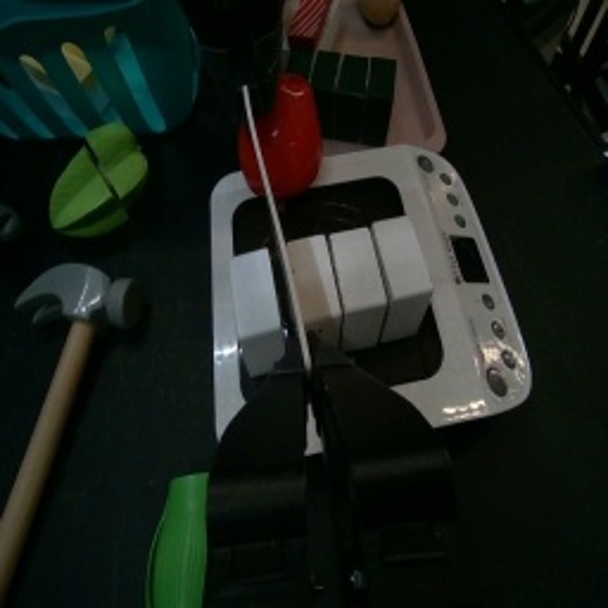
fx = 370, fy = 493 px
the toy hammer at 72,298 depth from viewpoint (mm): 229
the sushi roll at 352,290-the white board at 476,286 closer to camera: sushi roll
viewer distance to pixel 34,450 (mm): 201
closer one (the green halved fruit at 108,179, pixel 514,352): pixel 514,352
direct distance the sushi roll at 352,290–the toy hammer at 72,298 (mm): 172
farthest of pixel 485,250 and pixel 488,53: pixel 488,53
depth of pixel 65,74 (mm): 254
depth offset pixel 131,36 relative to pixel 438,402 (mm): 36
